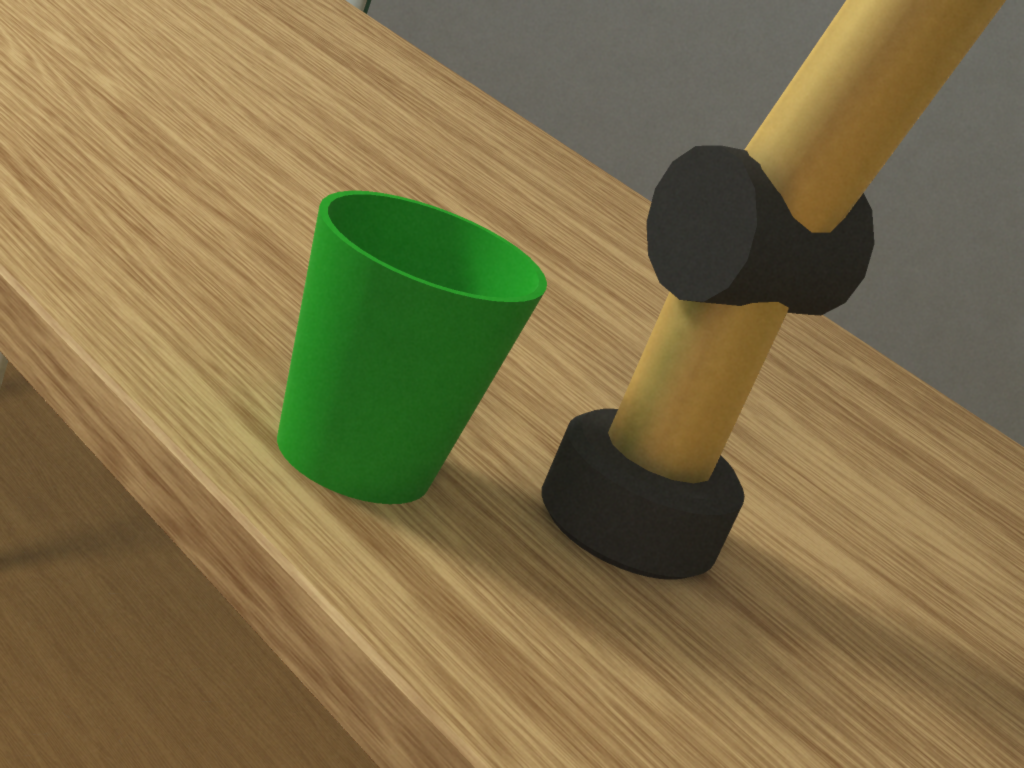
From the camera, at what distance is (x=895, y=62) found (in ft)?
1.760

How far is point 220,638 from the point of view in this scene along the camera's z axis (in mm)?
2048

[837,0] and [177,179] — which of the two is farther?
[837,0]

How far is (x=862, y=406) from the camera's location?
875 mm

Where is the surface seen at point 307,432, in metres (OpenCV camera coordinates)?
(-0.070, 0.017, 0.584)

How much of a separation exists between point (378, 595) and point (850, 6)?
0.789 ft

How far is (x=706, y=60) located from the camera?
12.106ft

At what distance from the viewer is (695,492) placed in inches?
24.01

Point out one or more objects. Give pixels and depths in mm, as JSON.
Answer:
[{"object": "cup", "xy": [397, 341], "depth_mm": 556}]

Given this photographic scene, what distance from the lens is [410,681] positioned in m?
0.501

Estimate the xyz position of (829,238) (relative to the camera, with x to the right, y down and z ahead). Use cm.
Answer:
(10.8, -5.0, 58.0)

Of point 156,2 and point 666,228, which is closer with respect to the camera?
point 666,228

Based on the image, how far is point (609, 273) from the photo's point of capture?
92.1cm

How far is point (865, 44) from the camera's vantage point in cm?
53.9

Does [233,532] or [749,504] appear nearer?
[233,532]

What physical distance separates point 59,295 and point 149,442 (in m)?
0.096

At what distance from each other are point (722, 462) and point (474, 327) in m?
0.135

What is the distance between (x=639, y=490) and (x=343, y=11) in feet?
2.424
